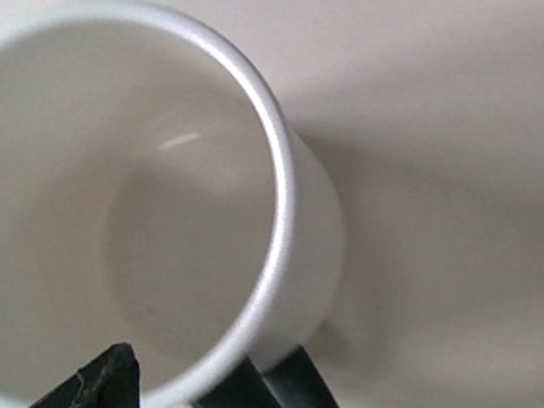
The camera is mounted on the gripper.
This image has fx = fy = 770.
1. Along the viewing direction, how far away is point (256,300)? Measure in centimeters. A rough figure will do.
approx. 16 cm
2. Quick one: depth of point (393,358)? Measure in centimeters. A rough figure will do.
approx. 23 cm
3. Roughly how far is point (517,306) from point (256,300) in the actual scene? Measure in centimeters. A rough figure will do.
approx. 10 cm
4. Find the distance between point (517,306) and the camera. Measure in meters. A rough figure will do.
approx. 0.23 m
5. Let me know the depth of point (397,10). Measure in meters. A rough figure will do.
approx. 0.25 m
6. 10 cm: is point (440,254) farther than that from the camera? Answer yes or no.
yes
